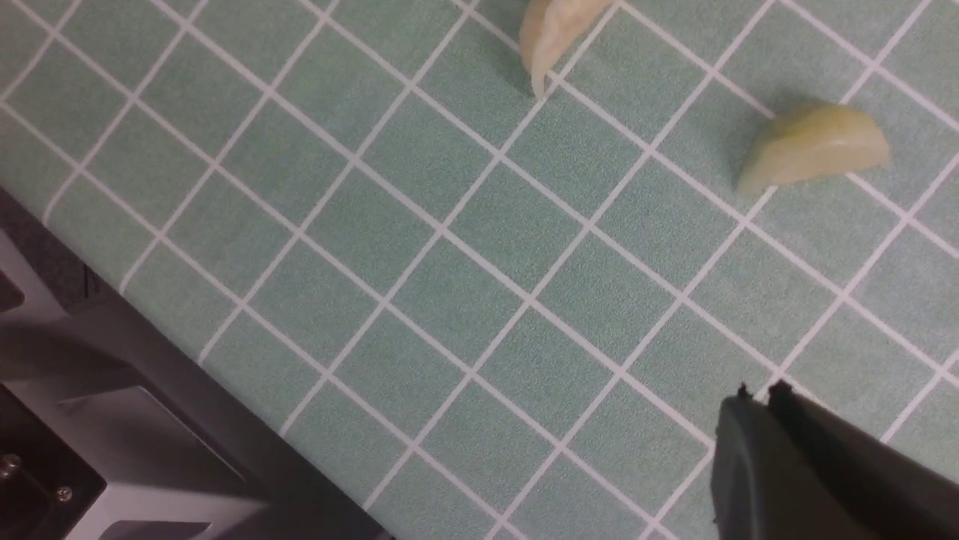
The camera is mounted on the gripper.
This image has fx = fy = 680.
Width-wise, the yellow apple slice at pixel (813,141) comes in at 27 mm.
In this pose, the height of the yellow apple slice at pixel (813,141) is 26 mm.
